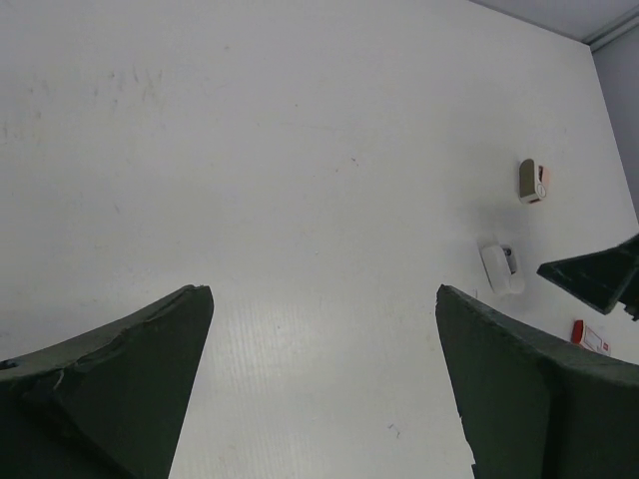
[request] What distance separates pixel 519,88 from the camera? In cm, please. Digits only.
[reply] 62.7
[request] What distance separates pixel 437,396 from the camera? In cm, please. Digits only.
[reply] 42.8
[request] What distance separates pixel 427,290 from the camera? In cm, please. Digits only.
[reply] 45.2
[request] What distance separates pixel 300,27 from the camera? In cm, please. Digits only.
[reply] 44.8
